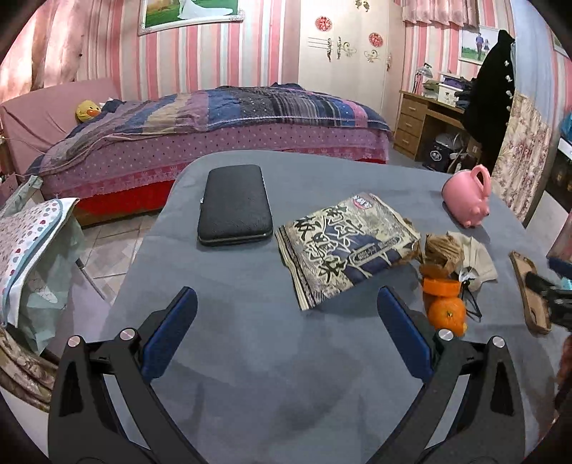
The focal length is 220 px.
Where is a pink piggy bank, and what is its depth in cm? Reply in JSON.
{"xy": [467, 200], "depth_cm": 24.8}
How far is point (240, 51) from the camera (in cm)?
207.6
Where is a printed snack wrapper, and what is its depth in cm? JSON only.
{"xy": [343, 246], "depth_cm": 18.6}
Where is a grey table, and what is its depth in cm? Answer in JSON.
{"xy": [250, 357], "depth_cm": 13.4}
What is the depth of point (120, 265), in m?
0.791
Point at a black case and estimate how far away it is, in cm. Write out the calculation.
Location: (234, 205)
Endpoints: (199, 208), (268, 202)
Apparent span = sqrt((268 - 199)^2 + (208 - 202)^2) = 69 px
True span ≈ 8.1 cm
Distance = focal length * true span / apparent span = 220 * 8.1 / 69 = 25.8 cm
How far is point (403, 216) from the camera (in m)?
0.271
